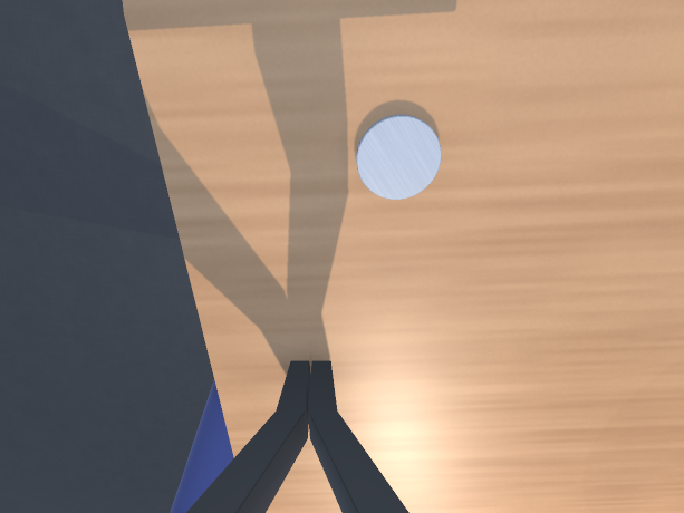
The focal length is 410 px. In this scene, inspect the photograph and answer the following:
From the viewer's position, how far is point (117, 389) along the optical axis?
1.374 meters

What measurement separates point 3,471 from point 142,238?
124.5cm

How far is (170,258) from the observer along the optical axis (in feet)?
3.736

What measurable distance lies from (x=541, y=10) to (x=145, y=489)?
2.015 m

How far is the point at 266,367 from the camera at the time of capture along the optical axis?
0.407 ft

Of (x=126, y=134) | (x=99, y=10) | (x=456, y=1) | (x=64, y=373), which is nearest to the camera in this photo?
(x=456, y=1)

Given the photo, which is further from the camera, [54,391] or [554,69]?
[54,391]

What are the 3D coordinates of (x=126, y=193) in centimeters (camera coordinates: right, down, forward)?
(-54.7, -16.0, 104.6)

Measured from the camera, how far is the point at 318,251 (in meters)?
0.105

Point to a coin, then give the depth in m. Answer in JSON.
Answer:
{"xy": [398, 156], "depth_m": 0.092}

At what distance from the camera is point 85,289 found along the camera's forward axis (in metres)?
1.181

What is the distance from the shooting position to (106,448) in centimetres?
151.7

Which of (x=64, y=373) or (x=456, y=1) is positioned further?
(x=64, y=373)

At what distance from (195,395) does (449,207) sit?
147.6 centimetres

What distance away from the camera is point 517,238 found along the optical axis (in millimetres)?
105

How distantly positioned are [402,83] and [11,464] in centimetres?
210.1

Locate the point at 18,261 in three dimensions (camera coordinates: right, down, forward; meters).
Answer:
(-0.893, 0.014, 1.132)

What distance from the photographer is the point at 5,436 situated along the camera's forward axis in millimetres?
1473
